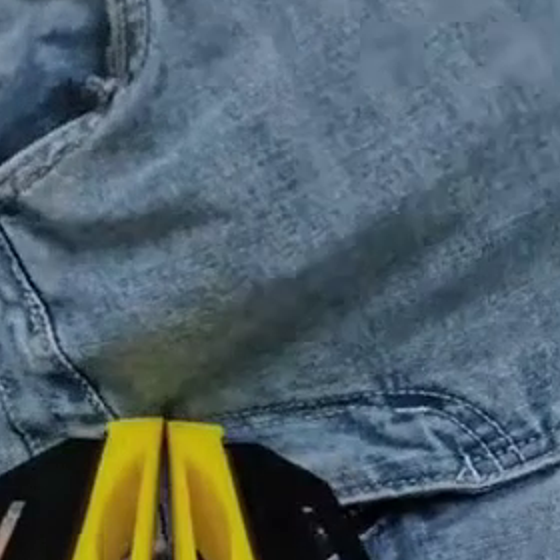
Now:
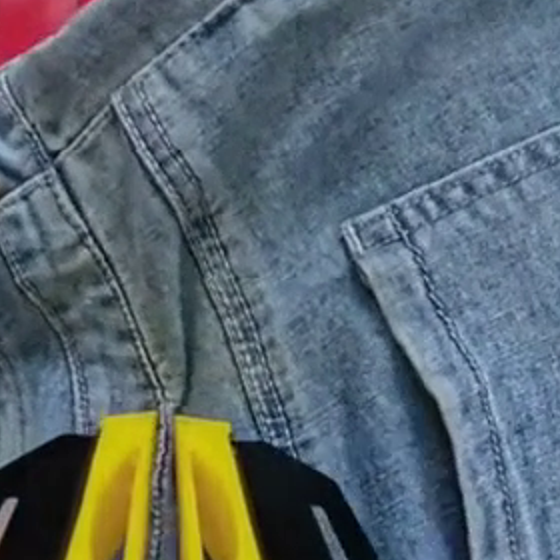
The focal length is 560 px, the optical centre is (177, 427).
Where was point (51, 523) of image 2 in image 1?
on the gripper
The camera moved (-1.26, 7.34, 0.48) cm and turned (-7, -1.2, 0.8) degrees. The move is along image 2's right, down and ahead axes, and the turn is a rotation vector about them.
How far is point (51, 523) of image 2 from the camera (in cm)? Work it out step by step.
In image 1: it moves with the camera, so can't triangulate
Depth ~ 9.3 cm
